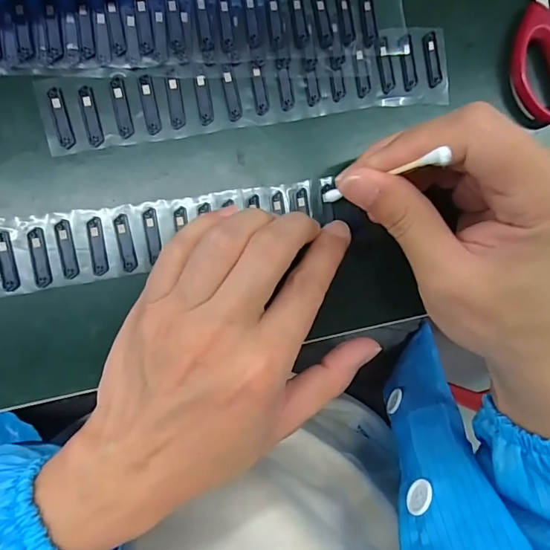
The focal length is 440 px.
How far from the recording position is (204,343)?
0.568ft

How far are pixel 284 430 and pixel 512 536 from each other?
0.119 meters

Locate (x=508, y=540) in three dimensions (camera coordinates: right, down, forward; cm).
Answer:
(10.9, 12.5, 20.8)

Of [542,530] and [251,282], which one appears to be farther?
[542,530]

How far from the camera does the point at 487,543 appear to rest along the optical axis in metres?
0.213

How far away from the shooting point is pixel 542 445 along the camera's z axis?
22.1 cm

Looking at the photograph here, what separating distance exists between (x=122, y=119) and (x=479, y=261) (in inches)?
6.78

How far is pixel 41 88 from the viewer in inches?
8.02

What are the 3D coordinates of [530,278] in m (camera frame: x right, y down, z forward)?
(0.097, 0.001, 0.169)

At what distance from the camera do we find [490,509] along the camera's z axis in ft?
0.737

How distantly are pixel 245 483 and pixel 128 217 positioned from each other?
0.524ft

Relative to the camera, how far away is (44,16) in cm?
19.7

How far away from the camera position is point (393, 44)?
8.96 inches

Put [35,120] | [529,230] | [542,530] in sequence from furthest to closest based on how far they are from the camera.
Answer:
[542,530] > [35,120] > [529,230]

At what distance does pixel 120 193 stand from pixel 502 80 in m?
0.211

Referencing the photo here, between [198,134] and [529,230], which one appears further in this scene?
[198,134]

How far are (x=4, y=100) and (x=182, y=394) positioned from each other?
0.156m

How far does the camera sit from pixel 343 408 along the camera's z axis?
40.4 centimetres

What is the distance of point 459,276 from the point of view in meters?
0.179

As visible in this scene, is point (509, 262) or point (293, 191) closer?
point (509, 262)

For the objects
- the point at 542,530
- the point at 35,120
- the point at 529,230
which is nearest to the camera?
the point at 529,230

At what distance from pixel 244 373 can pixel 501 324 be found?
105 millimetres

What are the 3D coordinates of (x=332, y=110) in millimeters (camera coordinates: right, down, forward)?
(29, -84, 227)
